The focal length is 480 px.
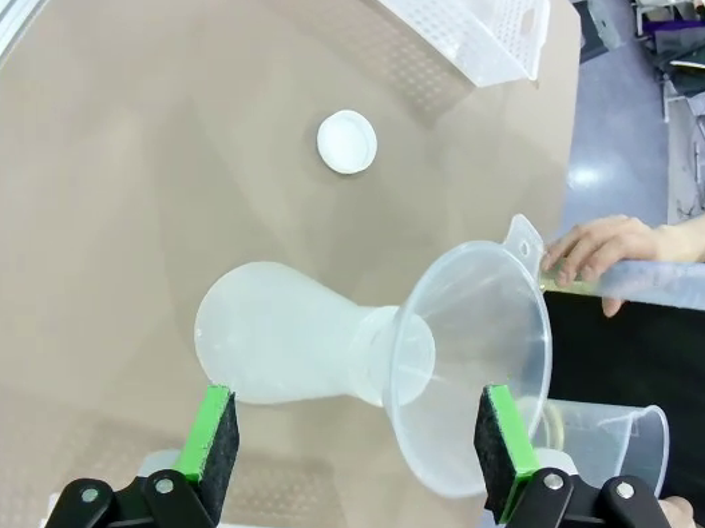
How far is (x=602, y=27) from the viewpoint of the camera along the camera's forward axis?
1760 millimetres

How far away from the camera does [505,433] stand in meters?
0.112

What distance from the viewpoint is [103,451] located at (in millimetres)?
284

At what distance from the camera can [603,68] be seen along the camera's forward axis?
260.0 centimetres

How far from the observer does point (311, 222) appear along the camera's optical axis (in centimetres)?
38.7

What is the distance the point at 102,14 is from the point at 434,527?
0.554m

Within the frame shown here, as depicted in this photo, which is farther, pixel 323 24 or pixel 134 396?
pixel 323 24

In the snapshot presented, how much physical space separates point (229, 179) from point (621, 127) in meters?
3.046

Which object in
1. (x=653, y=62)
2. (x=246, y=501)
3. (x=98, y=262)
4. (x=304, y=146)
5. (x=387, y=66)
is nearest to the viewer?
(x=98, y=262)

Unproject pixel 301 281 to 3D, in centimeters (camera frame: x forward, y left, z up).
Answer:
(35.6, 3.7, -1.3)

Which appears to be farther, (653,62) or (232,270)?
(653,62)

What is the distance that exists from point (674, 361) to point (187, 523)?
50.5 cm

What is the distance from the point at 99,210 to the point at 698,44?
3750mm

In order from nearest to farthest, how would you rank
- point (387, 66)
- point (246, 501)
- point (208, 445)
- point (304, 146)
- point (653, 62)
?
point (208, 445) → point (246, 501) → point (304, 146) → point (387, 66) → point (653, 62)

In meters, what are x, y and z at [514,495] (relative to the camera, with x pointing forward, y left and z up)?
(0.099, -0.038, -0.053)

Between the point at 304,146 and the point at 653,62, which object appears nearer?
the point at 304,146

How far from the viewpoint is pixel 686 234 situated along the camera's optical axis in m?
0.432

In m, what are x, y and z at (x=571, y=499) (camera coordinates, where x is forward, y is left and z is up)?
(0.087, -0.047, -0.049)

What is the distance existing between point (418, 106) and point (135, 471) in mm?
404

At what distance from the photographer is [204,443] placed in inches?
4.24

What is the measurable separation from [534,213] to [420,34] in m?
0.248

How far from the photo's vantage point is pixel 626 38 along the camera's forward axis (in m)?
2.800

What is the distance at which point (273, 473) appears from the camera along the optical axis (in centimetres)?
35.5
